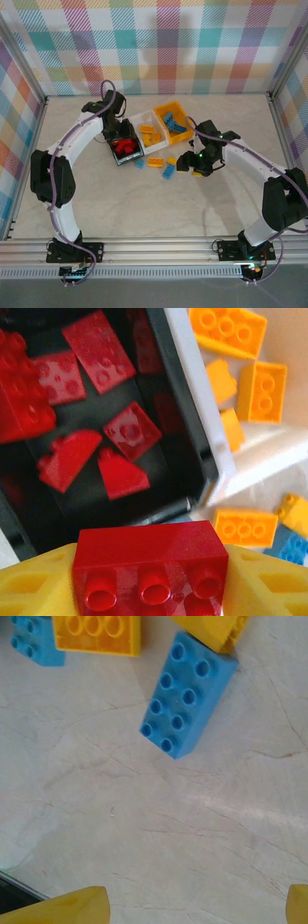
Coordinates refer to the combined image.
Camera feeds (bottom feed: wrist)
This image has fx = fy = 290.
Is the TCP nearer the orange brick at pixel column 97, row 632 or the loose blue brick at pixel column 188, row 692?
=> The loose blue brick
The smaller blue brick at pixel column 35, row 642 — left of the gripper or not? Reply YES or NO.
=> YES
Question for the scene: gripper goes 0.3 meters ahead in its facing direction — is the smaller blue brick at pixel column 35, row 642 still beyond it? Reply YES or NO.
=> NO
